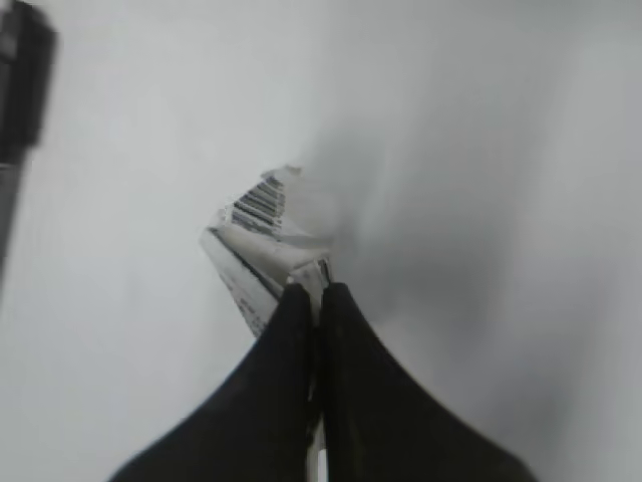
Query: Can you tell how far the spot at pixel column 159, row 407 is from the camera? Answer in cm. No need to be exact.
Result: 17 cm
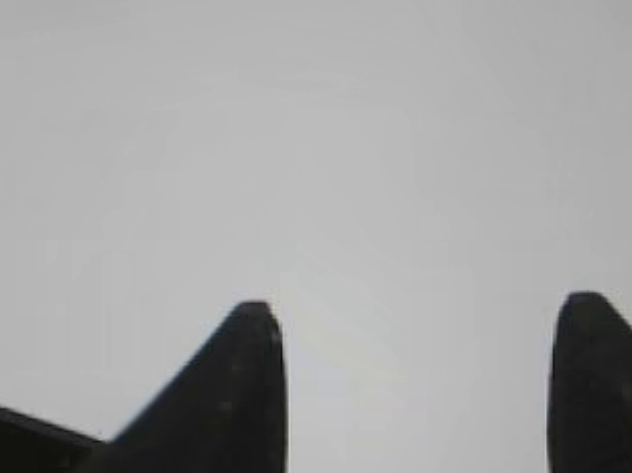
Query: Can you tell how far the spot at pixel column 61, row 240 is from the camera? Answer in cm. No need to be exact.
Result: 42 cm
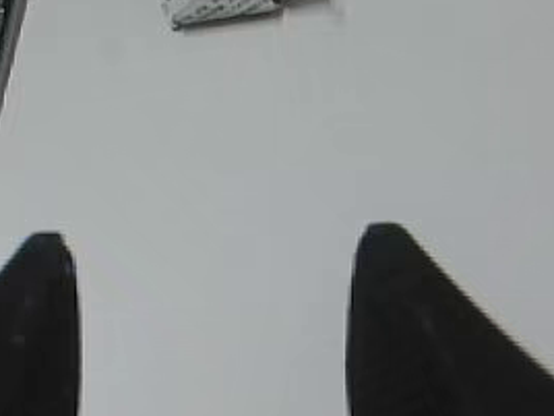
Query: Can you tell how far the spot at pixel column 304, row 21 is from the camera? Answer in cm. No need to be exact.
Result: 44 cm
